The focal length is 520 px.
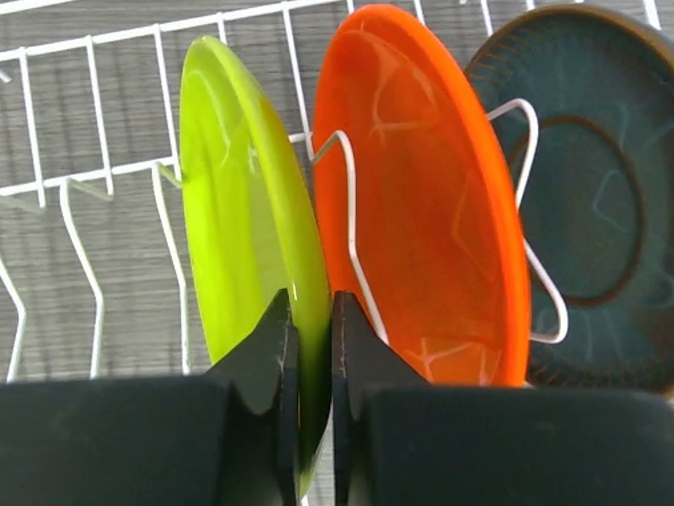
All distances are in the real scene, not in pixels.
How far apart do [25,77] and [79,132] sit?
0.123 feet

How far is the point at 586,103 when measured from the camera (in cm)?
16.8

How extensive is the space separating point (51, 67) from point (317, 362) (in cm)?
22.7

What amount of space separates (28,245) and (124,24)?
4.68 inches

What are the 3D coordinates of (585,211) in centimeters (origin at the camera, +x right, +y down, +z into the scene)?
(8.5, -1.4, 17.9)

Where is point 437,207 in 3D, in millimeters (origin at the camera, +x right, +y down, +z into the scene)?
(28, -13, 147)

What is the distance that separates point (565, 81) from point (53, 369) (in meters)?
0.255

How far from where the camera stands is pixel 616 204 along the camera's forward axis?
168 mm

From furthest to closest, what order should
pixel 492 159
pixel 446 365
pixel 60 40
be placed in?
1. pixel 60 40
2. pixel 446 365
3. pixel 492 159

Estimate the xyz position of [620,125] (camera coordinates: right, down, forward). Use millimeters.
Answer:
(87, -39, 159)

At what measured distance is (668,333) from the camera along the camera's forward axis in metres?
0.151

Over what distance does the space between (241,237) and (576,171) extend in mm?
123

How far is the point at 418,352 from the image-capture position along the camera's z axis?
0.168 m

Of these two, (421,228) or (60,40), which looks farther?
(60,40)

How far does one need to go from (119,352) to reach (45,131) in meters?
0.115

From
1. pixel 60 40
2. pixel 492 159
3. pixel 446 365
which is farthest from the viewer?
pixel 60 40

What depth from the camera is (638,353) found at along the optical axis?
16.2 centimetres

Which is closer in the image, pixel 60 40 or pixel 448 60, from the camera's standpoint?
pixel 448 60

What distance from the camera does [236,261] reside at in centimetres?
20.7

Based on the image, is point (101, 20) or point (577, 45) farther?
point (101, 20)

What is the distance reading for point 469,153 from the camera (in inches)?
4.58

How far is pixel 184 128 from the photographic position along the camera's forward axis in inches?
8.08

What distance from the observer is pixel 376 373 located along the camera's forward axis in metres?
0.086
